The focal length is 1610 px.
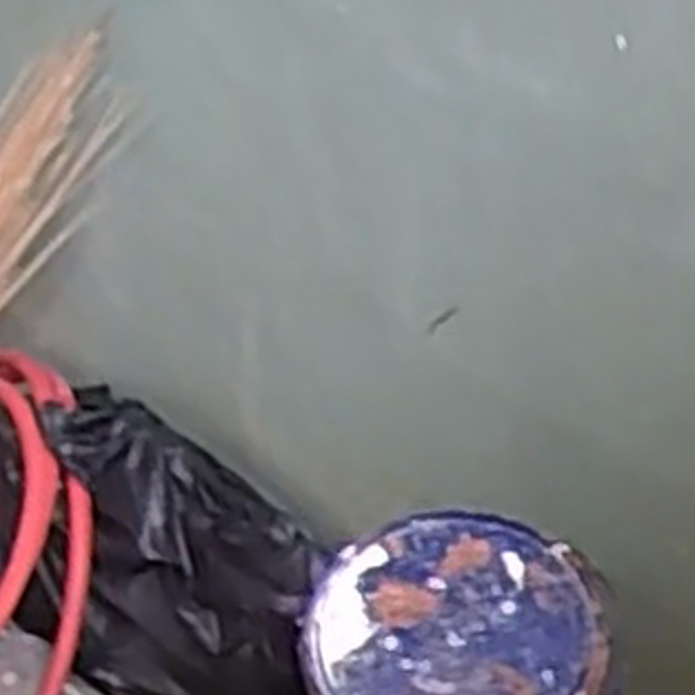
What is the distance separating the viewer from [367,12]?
879 millimetres

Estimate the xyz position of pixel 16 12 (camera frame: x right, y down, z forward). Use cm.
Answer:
(-23.6, -23.9, 114.9)

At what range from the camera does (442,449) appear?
1.036m

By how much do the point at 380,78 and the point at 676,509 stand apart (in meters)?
0.297

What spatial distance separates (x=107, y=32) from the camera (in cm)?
102.2

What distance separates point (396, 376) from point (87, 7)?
329mm

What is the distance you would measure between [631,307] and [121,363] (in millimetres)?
468

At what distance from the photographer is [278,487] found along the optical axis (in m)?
1.161

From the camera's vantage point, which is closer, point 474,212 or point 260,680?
point 474,212

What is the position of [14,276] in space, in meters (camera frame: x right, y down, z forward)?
(-0.226, -0.048, 1.081)

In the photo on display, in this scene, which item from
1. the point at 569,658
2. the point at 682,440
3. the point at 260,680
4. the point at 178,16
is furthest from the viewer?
the point at 260,680

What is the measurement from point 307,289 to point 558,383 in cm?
19.0

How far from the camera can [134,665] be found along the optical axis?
3.901ft

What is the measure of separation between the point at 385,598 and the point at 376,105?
0.276 metres

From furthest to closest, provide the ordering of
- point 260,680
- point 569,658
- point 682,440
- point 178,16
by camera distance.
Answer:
point 260,680, point 178,16, point 682,440, point 569,658

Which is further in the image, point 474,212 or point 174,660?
point 174,660

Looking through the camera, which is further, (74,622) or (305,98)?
(74,622)

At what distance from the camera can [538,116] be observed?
0.844m

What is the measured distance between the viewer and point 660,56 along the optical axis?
2.552 feet

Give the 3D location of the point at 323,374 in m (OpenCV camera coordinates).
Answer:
(-0.017, 0.018, 1.079)

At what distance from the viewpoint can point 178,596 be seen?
113.4 cm

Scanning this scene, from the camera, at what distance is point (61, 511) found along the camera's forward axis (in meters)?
1.175

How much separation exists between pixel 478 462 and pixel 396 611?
0.643ft
